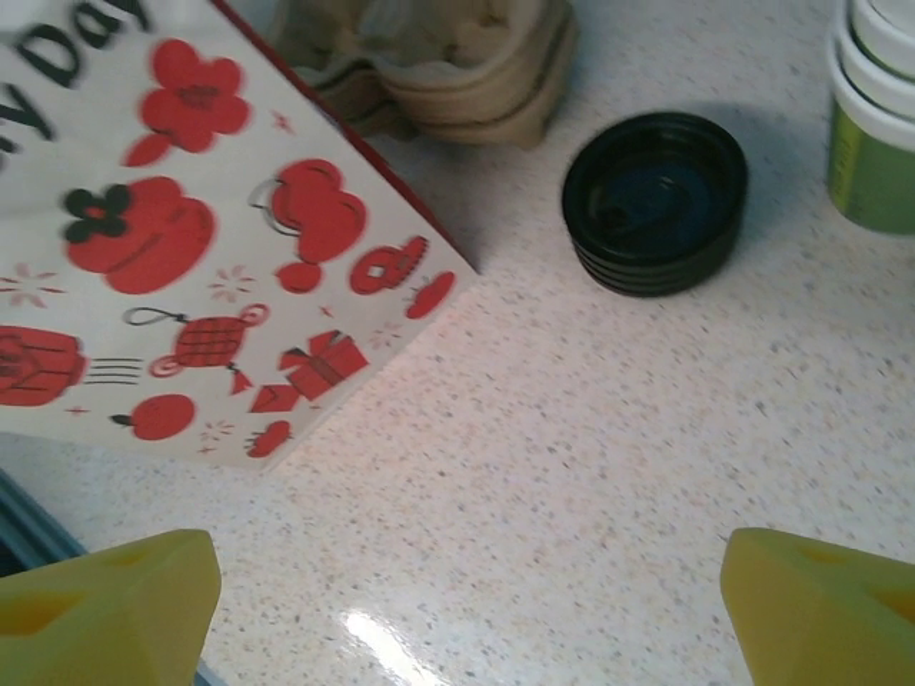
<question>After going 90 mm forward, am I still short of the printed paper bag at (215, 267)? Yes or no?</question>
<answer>Yes</answer>
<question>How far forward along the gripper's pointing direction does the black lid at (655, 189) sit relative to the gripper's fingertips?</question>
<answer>Roughly 23.4 cm ahead of the tips.</answer>
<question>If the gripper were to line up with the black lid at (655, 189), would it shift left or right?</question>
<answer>Looks like right.</answer>
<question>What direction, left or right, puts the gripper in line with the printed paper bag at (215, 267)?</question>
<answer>Easy: left.</answer>
